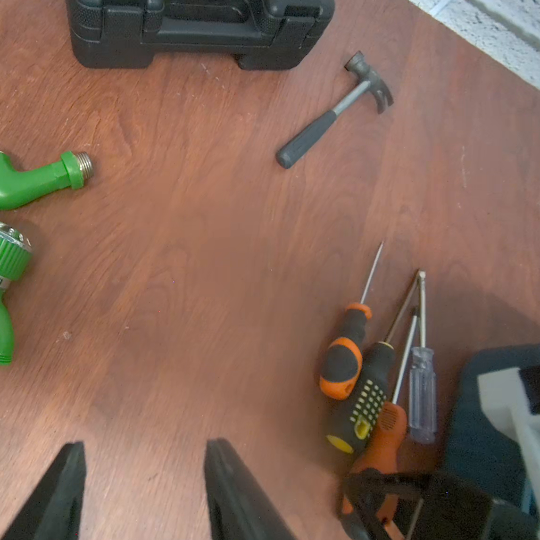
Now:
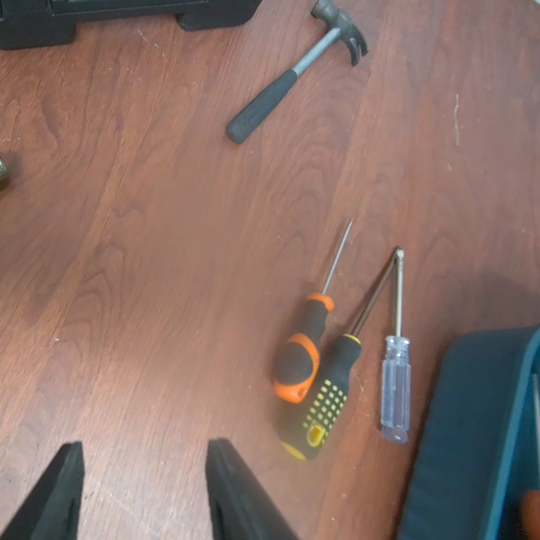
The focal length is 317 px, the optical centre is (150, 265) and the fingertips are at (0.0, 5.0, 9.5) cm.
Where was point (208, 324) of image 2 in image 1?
[260, 324]
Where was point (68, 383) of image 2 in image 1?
[135, 369]
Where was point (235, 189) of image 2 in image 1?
[283, 207]
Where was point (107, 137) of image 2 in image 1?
[175, 152]
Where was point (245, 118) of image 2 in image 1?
[294, 147]
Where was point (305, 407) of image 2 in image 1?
[351, 403]
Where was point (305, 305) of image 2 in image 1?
[347, 313]
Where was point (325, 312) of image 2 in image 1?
[364, 320]
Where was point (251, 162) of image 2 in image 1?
[297, 185]
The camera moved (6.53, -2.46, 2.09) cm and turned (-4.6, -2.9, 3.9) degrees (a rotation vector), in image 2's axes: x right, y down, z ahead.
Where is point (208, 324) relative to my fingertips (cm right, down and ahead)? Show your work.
In image 1: (260, 324)
Lens distortion: small
With the camera's turn undone = (260, 324) rotated by (4.6, 2.9, -3.9) degrees = (280, 291)
Parallax in x = 280 − 208 = 72 px
Pixels from centre = 280 − 150 = 130 px
Depth = (focal length × move right − pixels from centre × move ahead) ÷ parallax = (317 × 6.53 − 130 × 2.09) ÷ 72 = (2070.01 − 271.7) ÷ 72 = 1798.31 ÷ 72 = 25.0 cm
Right of the camera ≈ 4.6 cm
Down from the camera ≈ 4.3 cm
Offset = (right, down, depth) − fingertips = (4.6, 4.3, 25.0) − (0.0, 5.0, 9.5) = (4.6, -0.7, 15.5) cm
Between the fingers? no
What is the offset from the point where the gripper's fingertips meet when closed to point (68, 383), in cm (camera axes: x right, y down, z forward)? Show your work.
In image 1: (135, 369)
Lens distortion: small
With the camera's turn undone = (135, 369) rotated by (4.6, 2.9, -3.9) degrees = (157, 342)
Parallax in x = 157 − 68 = 89 px
Pixels from centre = 157 − 150 = 7 px
Depth = (focal length × move right − pixels from centre × move ahead) ÷ parallax = (317 × 6.53 − 7 × 2.09) ÷ 89 = (2070.01 − 14.63) ÷ 89 = 2055.38 ÷ 89 = 23.1 cm
Right of the camera ≈ -6.0 cm
Down from the camera ≈ 8.0 cm
Offset = (right, down, depth) − fingertips = (-6.0, 8.0, 23.1) − (0.0, 5.0, 9.5) = (-6.0, 3.0, 13.6) cm
Between the fingers? no
